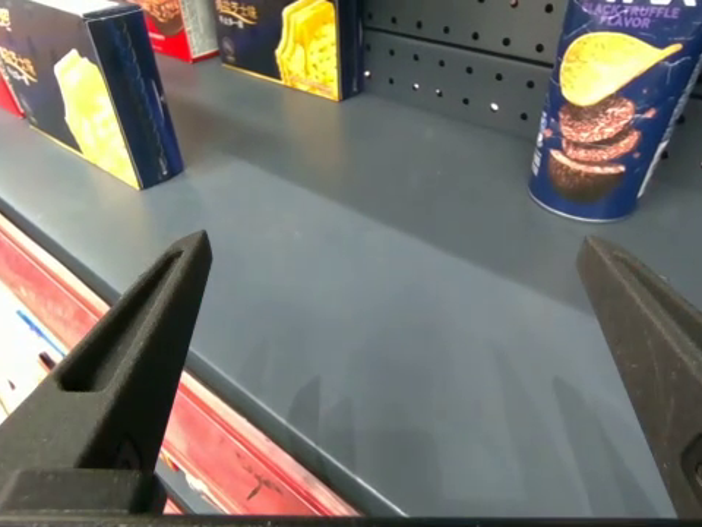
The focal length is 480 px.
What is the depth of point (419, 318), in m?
0.232
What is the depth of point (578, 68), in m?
0.260
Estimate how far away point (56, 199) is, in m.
0.316
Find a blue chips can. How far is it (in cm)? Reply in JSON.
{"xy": [616, 101], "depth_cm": 25.9}
